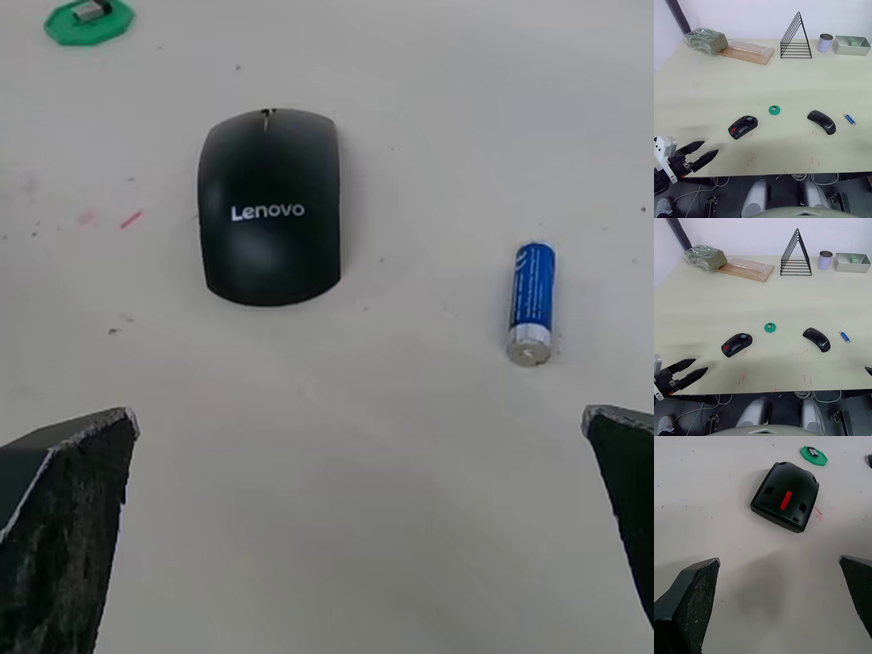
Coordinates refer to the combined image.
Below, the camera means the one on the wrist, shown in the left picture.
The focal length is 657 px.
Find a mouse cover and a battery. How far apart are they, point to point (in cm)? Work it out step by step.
Mouse cover: at (271, 228), depth: about 23.2 cm
Battery: at (532, 301), depth: about 22.0 cm
Gap in the image plane: about 9.2 cm
Depth gap = 23.2 - 22.0 = 1.2 cm
Total distance = sqrt(gap in the image plane^2 + depth gap^2) = sqrt(9.2^2 + 1.2^2) = 9.3 cm
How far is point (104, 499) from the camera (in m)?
0.09
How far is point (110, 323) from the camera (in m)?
0.24
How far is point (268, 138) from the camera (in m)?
0.25
